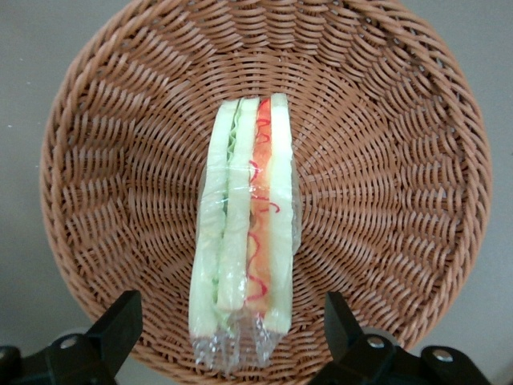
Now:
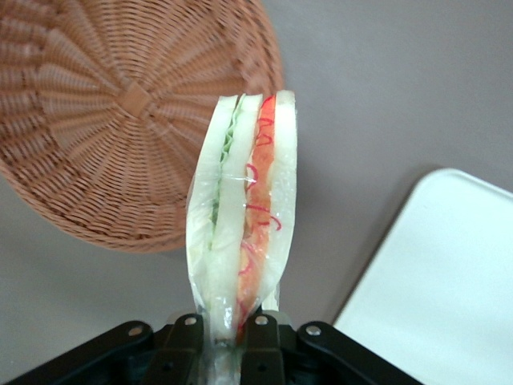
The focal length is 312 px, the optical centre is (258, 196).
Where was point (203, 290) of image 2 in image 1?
moved
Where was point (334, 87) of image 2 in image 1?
[489, 237]
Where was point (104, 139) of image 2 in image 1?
hidden
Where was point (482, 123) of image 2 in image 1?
out of view
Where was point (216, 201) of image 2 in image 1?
moved
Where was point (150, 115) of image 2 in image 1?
hidden
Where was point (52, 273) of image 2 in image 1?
hidden
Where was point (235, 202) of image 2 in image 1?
moved
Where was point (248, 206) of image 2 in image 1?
moved
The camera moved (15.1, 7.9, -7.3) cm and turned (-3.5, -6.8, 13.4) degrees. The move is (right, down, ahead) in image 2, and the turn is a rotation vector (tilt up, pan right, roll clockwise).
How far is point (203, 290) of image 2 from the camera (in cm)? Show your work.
In image 1: it moved, so can't triangulate
Depth ≈ 13.2 cm
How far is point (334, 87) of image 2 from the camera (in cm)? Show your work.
In image 1: (489, 237)
Lens distortion: small
With the camera's turn undone = (489, 237) rotated by (3.5, 6.8, -13.4) degrees = (553, 156)
Parallax in x = 553 - 334 = 219 px
Pixels from centre = 553 - 258 = 295 px
Depth = (focal length × move right - pixels from centre × move ahead) / parallax = (312 × 15.1 - 295 × (-7.3)) / 219 = (4711.2 - (-2153.5)) / 219 = 6864.7 / 219 = 31.3 cm
